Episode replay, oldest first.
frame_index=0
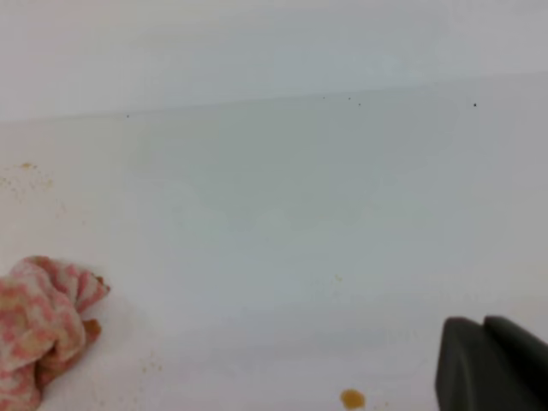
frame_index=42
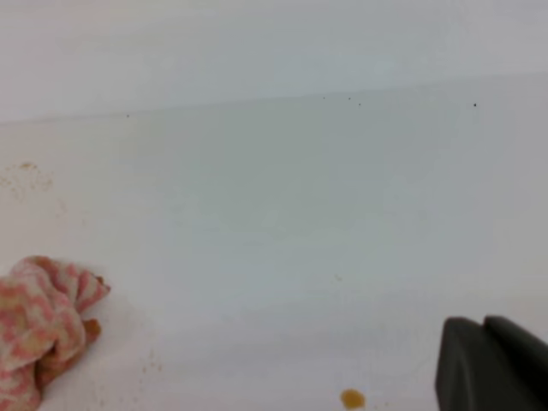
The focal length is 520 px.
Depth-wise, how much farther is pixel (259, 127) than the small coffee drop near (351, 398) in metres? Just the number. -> 0.253
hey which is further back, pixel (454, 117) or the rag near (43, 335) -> pixel (454, 117)
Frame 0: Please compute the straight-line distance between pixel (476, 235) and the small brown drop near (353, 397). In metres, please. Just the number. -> 0.167
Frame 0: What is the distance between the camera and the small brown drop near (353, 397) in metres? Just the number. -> 0.278
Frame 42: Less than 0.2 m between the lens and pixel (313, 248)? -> nope
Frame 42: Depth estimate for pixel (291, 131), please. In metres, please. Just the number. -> 0.542
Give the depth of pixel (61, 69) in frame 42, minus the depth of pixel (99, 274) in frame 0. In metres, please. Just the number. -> 0.211
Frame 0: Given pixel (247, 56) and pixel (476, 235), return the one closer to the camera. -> pixel (476, 235)
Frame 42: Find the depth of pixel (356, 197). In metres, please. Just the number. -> 0.451
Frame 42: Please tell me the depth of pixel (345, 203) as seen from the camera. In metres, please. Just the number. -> 0.444
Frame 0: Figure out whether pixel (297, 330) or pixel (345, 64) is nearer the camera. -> pixel (297, 330)
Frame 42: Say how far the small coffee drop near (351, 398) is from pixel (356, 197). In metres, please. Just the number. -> 0.198
